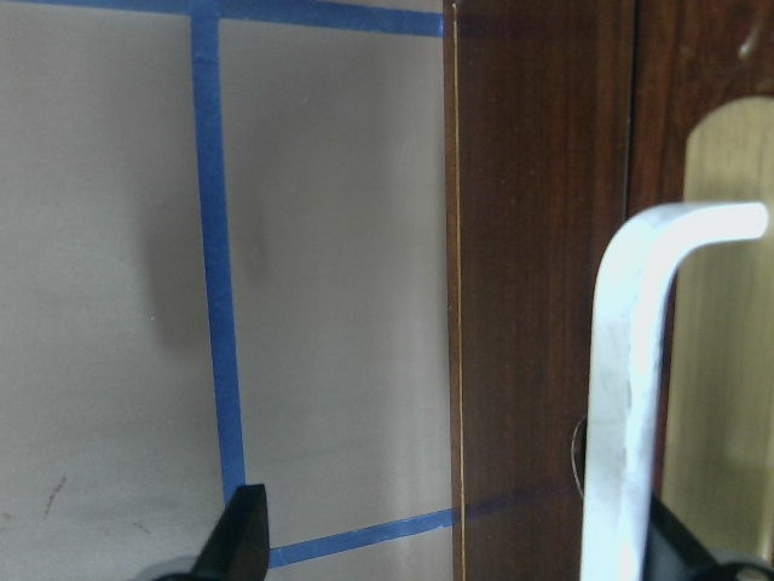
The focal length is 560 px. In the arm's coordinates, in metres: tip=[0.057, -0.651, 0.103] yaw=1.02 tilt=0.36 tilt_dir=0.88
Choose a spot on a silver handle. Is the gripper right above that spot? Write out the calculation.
Silver handle: at (629, 389)
Going straight down, the gripper lands at: (338, 384)
Gap right in the image: about 0.019 m
Gap up in the image: about 0.045 m
Image right, in the arm's axes = (cos(yaw), sin(yaw)) = (cos(1.02), sin(1.02)) = (0.523, 0.852)
Image up, in the arm's axes = (-sin(yaw), cos(yaw)) = (-0.852, 0.523)
Move = gap right * image right + gap up * image up = 0.019 * (0.523, 0.852) + 0.045 * (-0.852, 0.523) = (-0.028, 0.040) m
Target = tip + move = (0.057, -0.651) + (-0.028, 0.040) = (0.029, -0.611) m
Distance to move = sqrt((-0.028)^2 + 0.040^2) = 0.049 m
Lined up (within 0.02 m)? 0.049 >= 0.02, so no
